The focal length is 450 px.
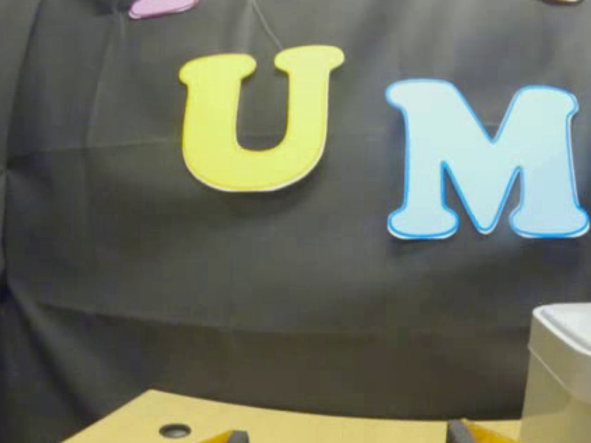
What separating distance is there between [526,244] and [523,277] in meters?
0.066

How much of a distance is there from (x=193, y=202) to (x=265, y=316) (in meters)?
0.273

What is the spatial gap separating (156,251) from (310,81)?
0.462 metres

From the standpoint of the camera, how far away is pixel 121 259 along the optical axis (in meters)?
0.844

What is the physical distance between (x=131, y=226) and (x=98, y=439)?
458mm

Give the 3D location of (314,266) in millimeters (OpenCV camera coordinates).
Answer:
(32, 89, 769)

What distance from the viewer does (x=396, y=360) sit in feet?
2.414

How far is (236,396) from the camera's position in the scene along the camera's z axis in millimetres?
792

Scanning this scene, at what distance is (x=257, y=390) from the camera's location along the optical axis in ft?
2.571

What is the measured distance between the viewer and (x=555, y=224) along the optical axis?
0.669 metres

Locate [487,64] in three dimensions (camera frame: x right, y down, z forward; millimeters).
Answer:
(343, -333, 719)

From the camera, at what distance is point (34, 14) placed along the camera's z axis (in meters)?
0.956

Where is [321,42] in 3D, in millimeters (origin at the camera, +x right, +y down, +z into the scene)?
(42, -391, 794)

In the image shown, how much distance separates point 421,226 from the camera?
28.68 inches

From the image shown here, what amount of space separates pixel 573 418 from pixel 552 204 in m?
0.481

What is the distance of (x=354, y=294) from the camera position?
0.753m

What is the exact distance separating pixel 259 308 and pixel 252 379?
15.9 cm

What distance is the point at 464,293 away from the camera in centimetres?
71.5
